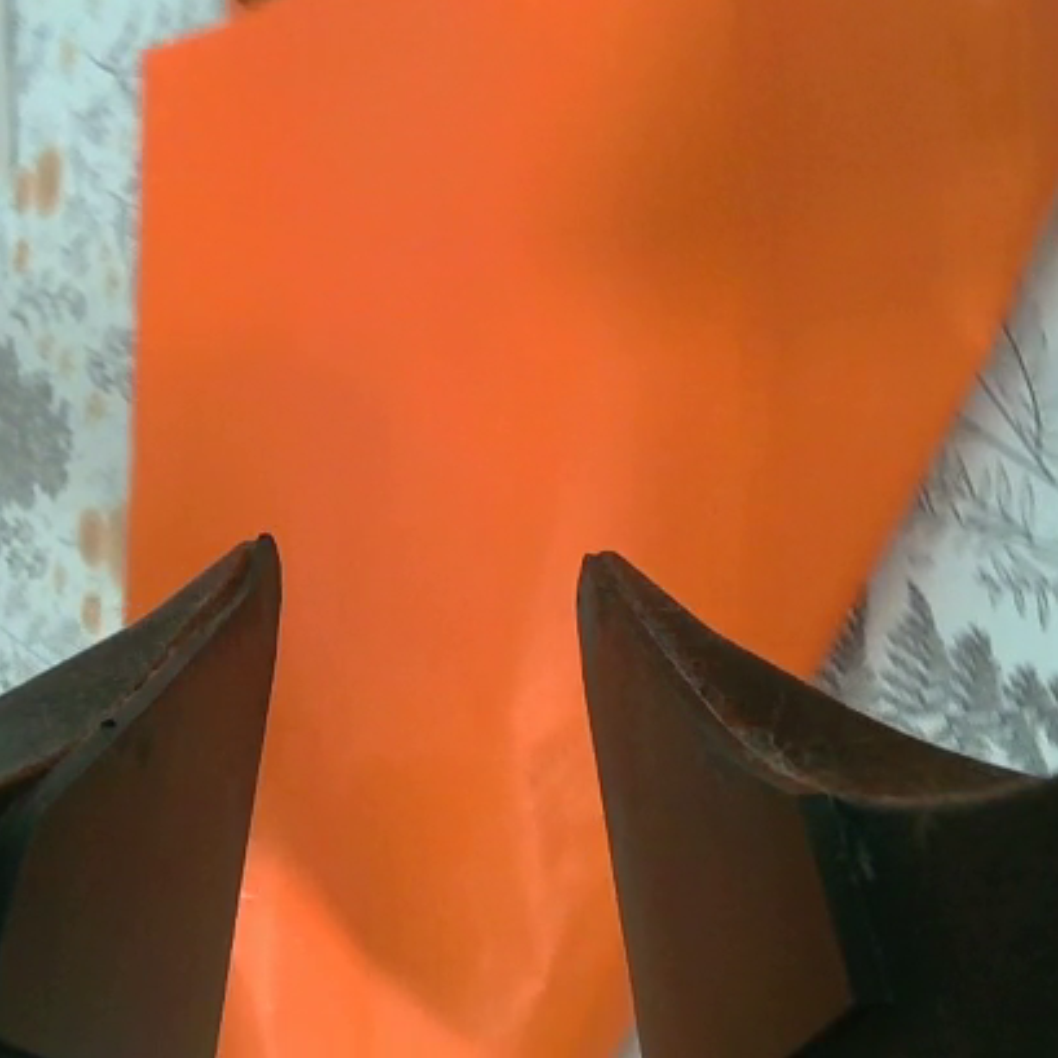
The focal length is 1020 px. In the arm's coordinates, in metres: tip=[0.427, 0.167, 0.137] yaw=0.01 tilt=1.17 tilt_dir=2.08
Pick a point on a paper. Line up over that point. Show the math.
Paper: at (640, 210)
Where the gripper would land: (728, 556)
Error right in the image ≈ -0.007 m
Error up in the image ≈ 0.067 m
Image right, in the arm's axes = (cos(yaw), sin(yaw)) = (cos(0.01), sin(0.01)) = (1.000, 0.010)
Image up, in the arm's axes = (-sin(yaw), cos(yaw)) = (-0.010, 1.000)
Move = error right · image right + error up · image up = -0.007 · (1.000, 0.010) + 0.067 · (-0.010, 1.000) = (-0.008, 0.067) m
Target = tip + move = (0.427, 0.167) + (-0.008, 0.067) = (0.419, 0.234) m
Length of the move = √((-0.008)² + 0.067²) = 0.067 m
Lined up before the move (within 0.02 m)? 0.067 ≥ 0.02, so no
